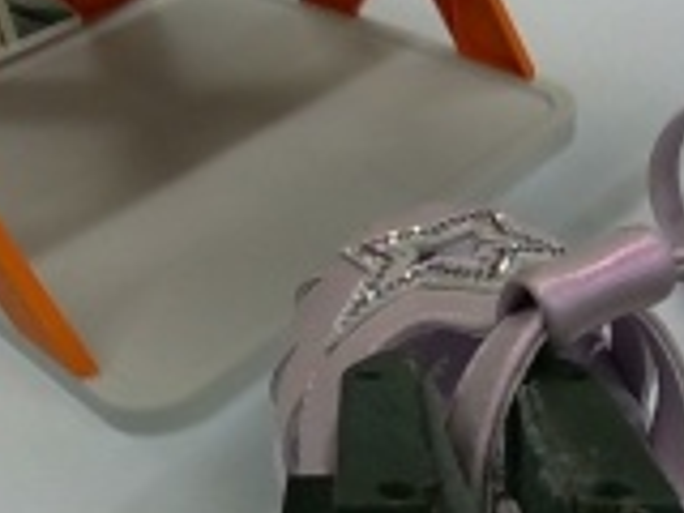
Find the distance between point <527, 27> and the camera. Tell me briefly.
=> From the lens, point <527, 27> is about 489 mm away.
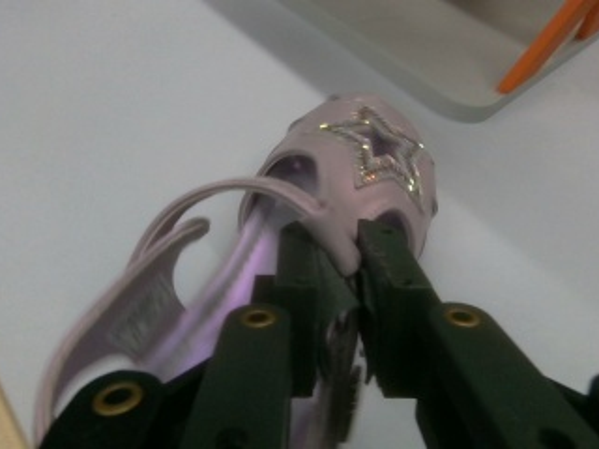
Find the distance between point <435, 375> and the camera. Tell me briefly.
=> From the lens, point <435, 375> is about 66 mm away.
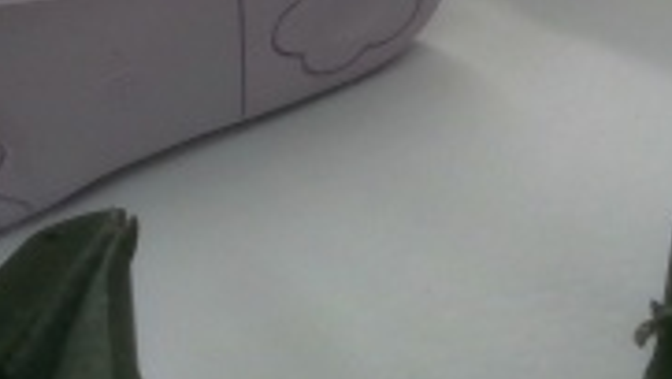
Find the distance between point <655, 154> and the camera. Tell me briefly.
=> From the lens, point <655, 154> is about 179 mm away.
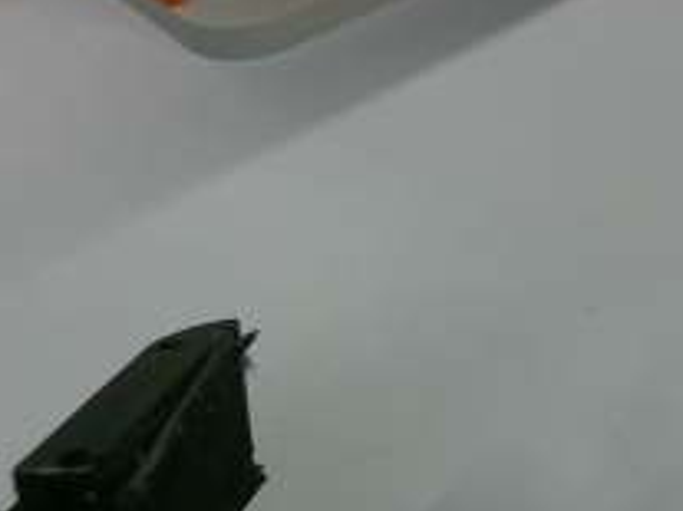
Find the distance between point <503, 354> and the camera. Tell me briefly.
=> From the lens, point <503, 354> is about 157 mm away.
